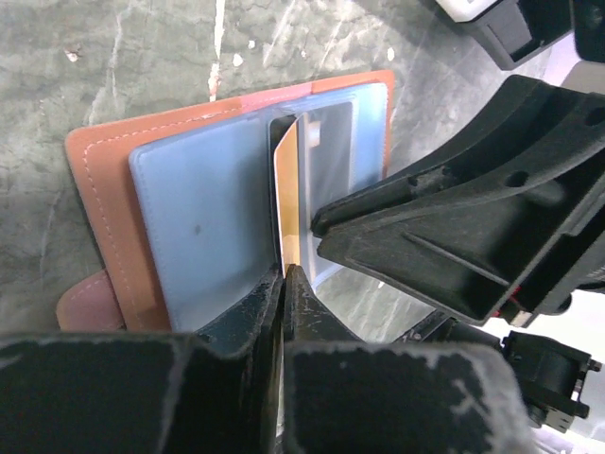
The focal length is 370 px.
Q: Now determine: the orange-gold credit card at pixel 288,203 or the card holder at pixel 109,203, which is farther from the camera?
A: the orange-gold credit card
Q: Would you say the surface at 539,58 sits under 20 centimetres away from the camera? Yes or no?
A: no
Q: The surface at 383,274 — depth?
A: 16 centimetres
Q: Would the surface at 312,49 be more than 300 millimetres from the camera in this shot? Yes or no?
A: no
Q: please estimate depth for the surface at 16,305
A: 10 centimetres
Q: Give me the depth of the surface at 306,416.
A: 3 centimetres
